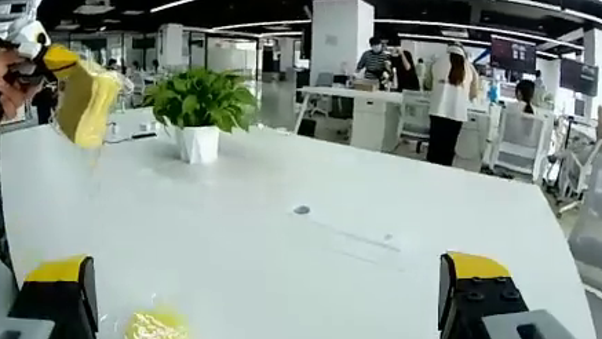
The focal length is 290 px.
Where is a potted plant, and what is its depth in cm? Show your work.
Position in the image: (203, 102)
Edges: (175, 128), (242, 83)
Size in the image = √((242 − 175)² + (128 − 83)²) = 81 px
Actual size ≈ 25.9 cm
Distance = focal length × actual size / size in the image = 290 × 25.9 / 81 = 92.7 cm
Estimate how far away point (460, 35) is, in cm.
577.2
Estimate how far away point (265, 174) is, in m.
0.868
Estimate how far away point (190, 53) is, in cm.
584.5
